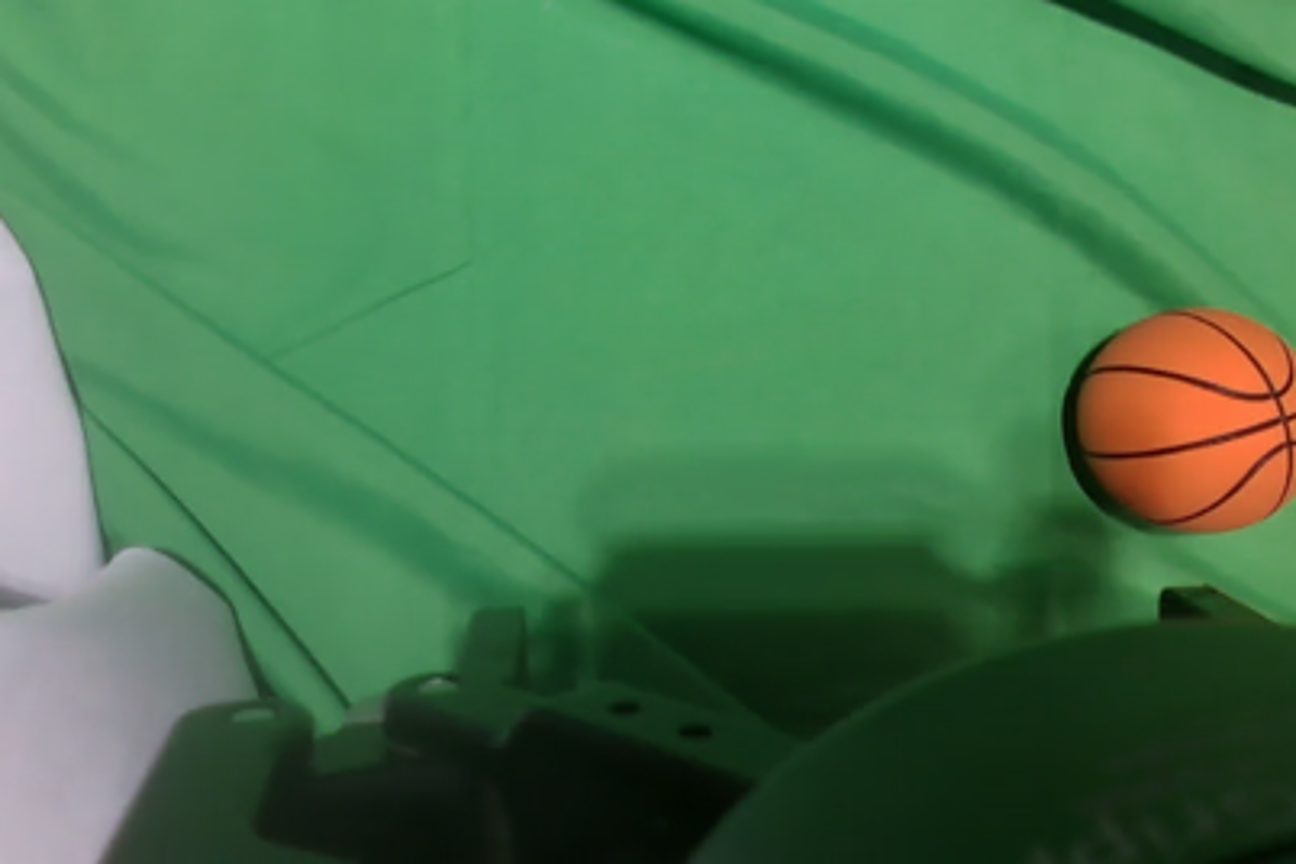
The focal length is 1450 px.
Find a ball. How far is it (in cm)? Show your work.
Location: (1200, 423)
Edge pixels: (1199, 311), (1199, 530)
Size in the image = 530 - 311 = 219 px
Real size ≈ 5.7 cm
Depth = focal length × real size / size in the image = 1450 × 5.7 / 219 = 37.7 cm
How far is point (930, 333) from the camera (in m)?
0.42
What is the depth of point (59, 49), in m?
0.42
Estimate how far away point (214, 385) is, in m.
0.42
